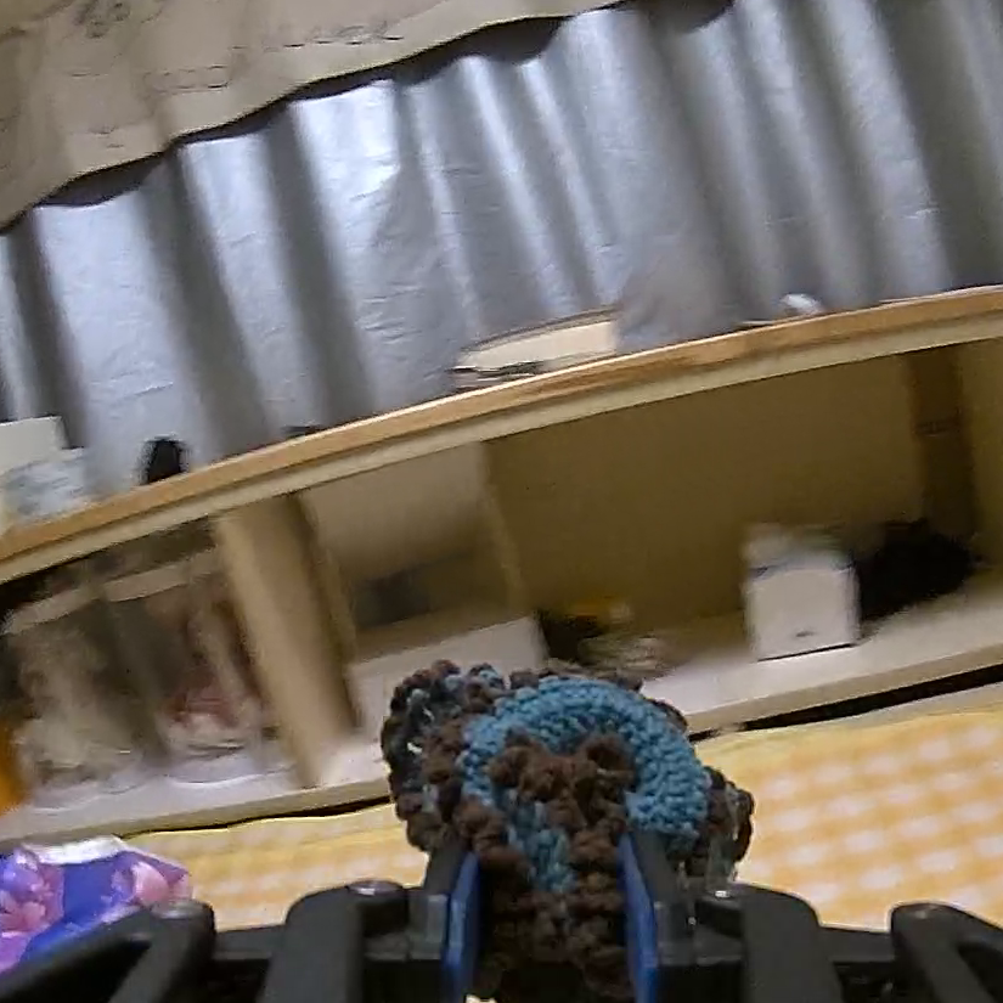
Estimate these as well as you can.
Sharing only one half of the picture, right or left, which half would mostly leave out the white box at x=800, y=592?
A: right B: left
=> B: left
Which way should the white box at x=800, y=592 slide to reach the nearer side edge of the photo, left or right?
A: right B: left
=> A: right
